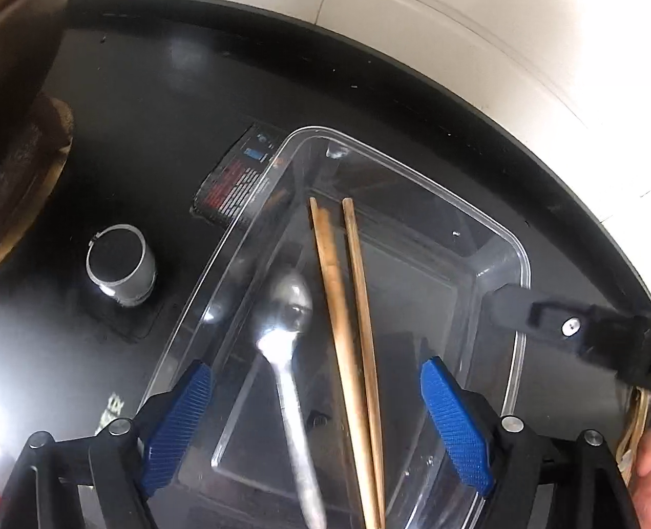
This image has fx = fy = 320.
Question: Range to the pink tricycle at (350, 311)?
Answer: I can't answer that: there isn't a pink tricycle in the photo.

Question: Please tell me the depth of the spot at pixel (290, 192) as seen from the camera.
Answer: Roughly 21.5 cm.

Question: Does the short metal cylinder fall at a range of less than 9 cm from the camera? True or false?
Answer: false

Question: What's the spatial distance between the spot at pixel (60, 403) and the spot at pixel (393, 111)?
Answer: Straight line: 38.7 cm.

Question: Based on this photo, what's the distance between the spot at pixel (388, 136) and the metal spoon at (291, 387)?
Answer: Best guess: 23.8 cm.

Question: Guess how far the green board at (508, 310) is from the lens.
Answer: I can't spot any green board.

